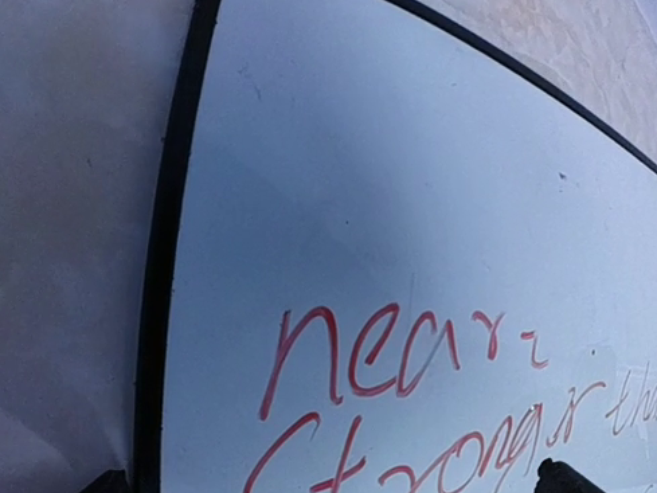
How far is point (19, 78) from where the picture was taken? Depth: 9 cm.
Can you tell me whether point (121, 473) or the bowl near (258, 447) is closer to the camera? I don't see any bowl in this image.
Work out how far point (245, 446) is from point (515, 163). My estimate is 13 cm.
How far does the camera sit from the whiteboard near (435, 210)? 14 cm.
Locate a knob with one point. I can't find the knob in this picture.
